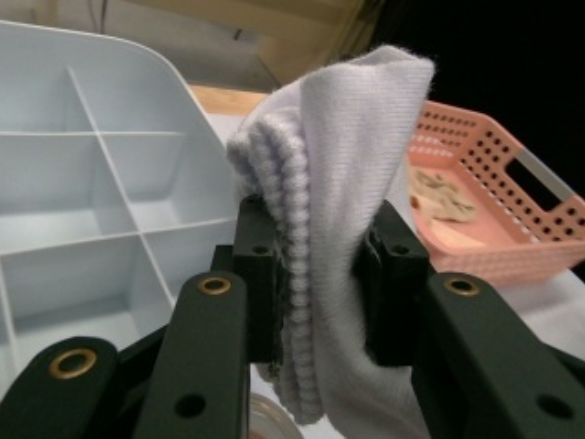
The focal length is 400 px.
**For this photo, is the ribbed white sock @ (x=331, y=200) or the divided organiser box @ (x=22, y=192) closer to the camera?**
That would be the ribbed white sock.

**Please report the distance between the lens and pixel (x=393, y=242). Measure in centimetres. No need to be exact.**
About 8 centimetres from the camera.

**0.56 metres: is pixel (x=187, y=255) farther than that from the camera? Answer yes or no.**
No

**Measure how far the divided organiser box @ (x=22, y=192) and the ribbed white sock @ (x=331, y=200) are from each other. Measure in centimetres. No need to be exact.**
Somewhere around 22 centimetres.

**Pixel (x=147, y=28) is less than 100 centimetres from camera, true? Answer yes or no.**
No

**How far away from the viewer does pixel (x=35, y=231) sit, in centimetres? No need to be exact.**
Somewhere near 23 centimetres.

